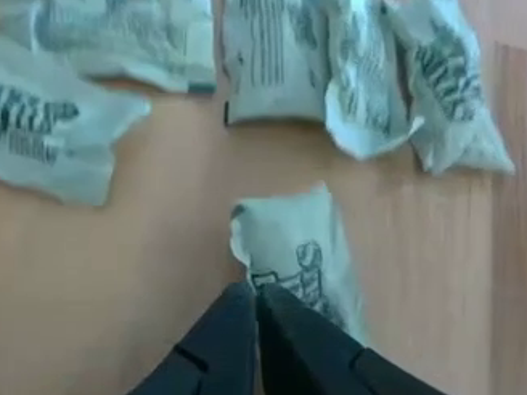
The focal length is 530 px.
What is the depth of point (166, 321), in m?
0.109
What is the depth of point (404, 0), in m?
0.150
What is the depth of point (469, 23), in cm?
15.4
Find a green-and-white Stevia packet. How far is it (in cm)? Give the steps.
Position in the image: (275, 23)
Edges: (223, 36), (326, 34)
Size in pixels = √((326 − 223)² + (36 − 34)²) = 103 px
True size ≈ 2.6 cm
Distance from the camera = focal length × true size ÷ size in pixels = 530 × 2.6 ÷ 103 = 13.4 cm
